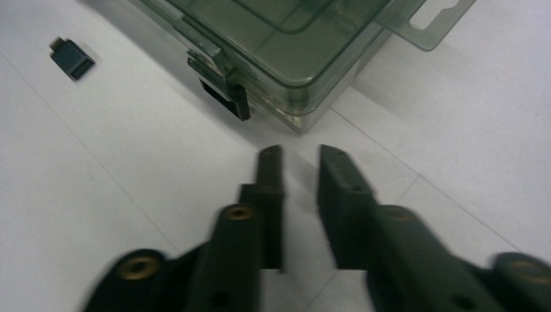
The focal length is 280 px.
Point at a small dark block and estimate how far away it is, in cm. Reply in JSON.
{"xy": [72, 59], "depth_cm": 14.7}
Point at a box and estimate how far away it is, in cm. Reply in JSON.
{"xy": [291, 39], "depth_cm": 8.7}
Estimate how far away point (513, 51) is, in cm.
12.4
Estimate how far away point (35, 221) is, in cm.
13.6
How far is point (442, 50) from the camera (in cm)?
12.9
